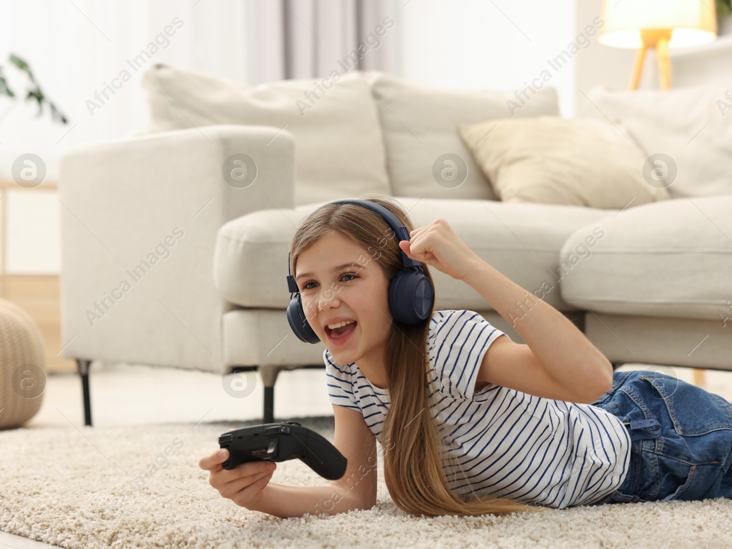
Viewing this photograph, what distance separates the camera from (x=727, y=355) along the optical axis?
1449 millimetres

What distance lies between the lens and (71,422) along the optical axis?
1.96 meters

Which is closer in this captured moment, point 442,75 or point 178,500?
point 178,500

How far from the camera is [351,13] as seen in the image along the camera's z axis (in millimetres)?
3957

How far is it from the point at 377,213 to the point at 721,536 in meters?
0.48

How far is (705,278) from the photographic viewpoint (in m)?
1.42

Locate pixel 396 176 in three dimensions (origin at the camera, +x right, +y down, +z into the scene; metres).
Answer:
(0.08, -0.27, 2.28)

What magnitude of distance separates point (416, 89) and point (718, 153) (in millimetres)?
844

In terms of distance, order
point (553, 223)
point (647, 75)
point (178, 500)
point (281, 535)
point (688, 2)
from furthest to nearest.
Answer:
point (647, 75), point (688, 2), point (553, 223), point (178, 500), point (281, 535)

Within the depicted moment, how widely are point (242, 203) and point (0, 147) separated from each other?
1.96 metres

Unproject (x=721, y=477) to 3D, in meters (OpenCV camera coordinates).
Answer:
(0.45, 0.26, 1.04)

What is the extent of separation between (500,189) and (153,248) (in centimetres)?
97

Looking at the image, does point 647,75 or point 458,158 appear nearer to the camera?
point 458,158

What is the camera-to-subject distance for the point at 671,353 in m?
1.52

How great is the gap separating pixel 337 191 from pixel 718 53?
2249 mm

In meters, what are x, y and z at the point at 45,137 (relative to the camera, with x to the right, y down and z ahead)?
(-1.29, -0.55, 3.26)

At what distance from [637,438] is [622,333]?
22.9 inches

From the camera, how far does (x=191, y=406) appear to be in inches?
89.4

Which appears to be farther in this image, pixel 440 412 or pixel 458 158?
pixel 458 158

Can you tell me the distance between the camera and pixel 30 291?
294 centimetres

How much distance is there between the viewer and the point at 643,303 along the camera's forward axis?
149 cm

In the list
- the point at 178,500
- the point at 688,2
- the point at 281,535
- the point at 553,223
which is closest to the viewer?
the point at 281,535

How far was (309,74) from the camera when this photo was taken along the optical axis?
12.6 feet
